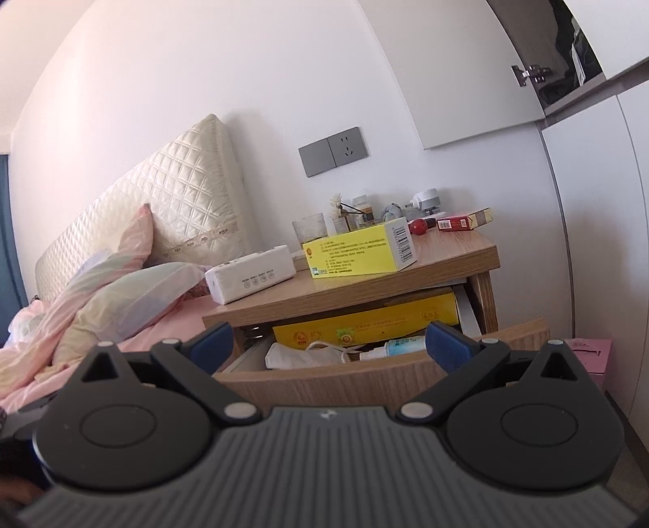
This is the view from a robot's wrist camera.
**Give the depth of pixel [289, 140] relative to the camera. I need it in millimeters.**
The depth is 778 mm.

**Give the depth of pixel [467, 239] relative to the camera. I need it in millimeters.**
The depth is 350 mm.

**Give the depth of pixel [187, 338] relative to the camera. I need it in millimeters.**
The depth is 479 mm.

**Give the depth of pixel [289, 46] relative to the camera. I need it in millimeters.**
The depth is 721 mm.

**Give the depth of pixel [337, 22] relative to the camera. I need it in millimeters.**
The depth is 670 mm.

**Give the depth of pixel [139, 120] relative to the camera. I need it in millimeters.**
The depth is 915 mm.

